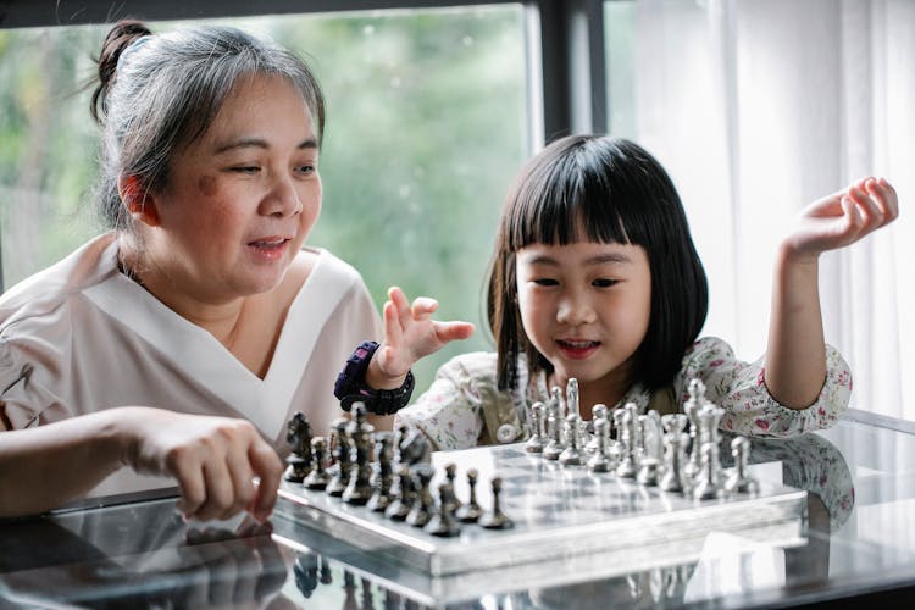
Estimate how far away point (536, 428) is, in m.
1.61
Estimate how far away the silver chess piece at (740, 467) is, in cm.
145.9
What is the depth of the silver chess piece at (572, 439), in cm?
157.2
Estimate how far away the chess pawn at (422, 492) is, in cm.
140.4
